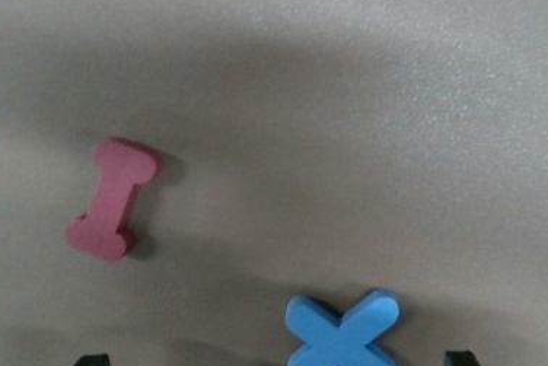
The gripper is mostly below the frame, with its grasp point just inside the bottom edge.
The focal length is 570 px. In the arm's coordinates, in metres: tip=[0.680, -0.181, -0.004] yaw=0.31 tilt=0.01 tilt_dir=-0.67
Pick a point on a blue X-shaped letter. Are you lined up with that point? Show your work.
Blue X-shaped letter: pixel (337, 341)
Where the gripper would land: (279, 360)
Offset right in the image ≈ 0.016 m
Offset up in the image ≈ 0.011 m
Image right, in the arm's axes = (cos(yaw), sin(yaw)) = (cos(0.31), sin(0.31)) = (0.952, 0.305)
Image up, in the arm's axes = (-sin(yaw), cos(yaw)) = (-0.305, 0.952)
Move = offset right × image right + offset up × image up = 0.016 × (0.952, 0.305) + 0.011 × (-0.305, 0.952) = (0.012, 0.015) m
New position = tip + move = (0.680, -0.181) + (0.012, 0.015) = (0.692, -0.166) m
Length of the move = √(0.012² + 0.015²) = 0.019 m
Lined up (within 0.02 m)? 0.019 < 0.02, so yes
